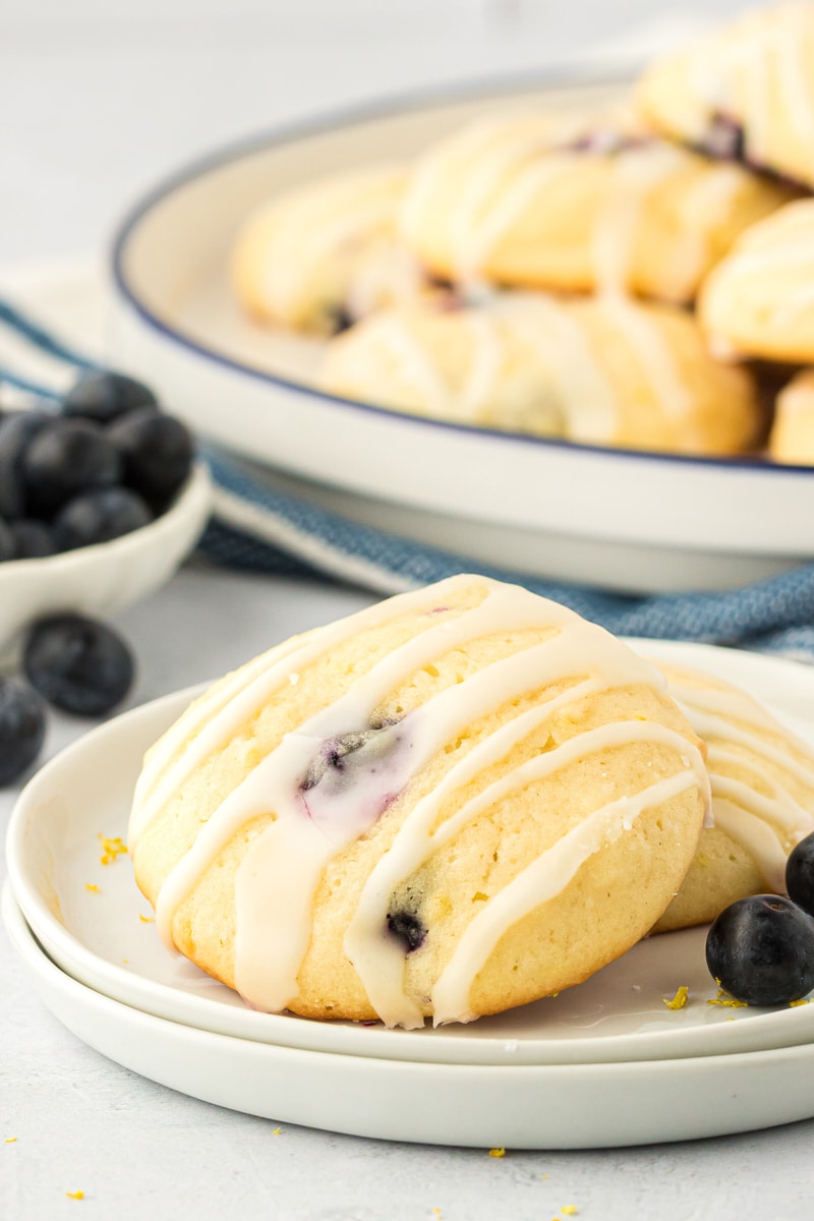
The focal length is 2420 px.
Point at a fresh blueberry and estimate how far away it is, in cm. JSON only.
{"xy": [78, 664], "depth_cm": 36.1}
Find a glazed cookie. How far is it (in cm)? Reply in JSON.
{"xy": [422, 810], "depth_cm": 25.9}
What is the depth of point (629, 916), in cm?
25.9
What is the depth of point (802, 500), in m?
0.37
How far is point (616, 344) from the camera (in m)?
0.42
